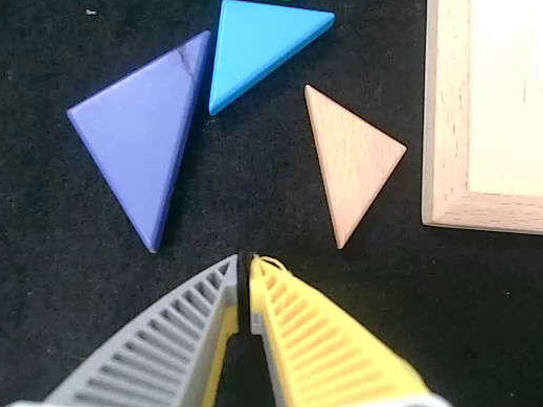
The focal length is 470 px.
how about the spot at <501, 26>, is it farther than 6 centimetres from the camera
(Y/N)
Y
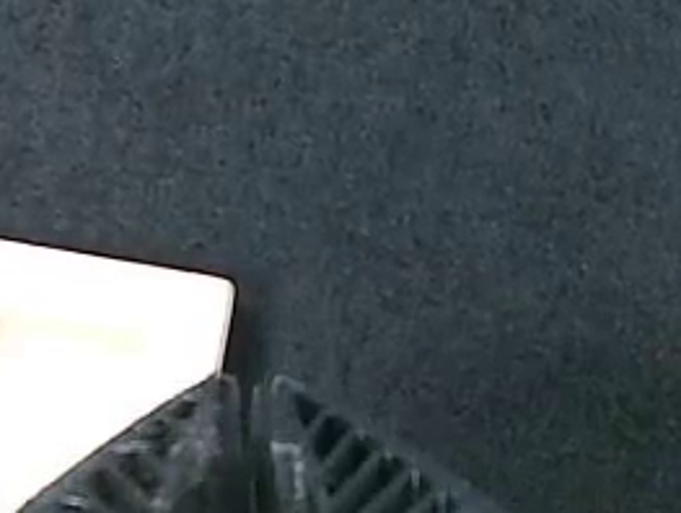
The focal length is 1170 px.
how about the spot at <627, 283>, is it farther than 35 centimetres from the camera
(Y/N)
N
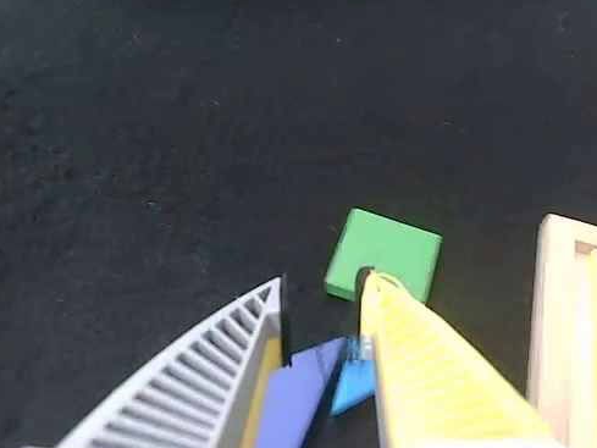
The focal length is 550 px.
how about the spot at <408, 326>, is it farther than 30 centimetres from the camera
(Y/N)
N
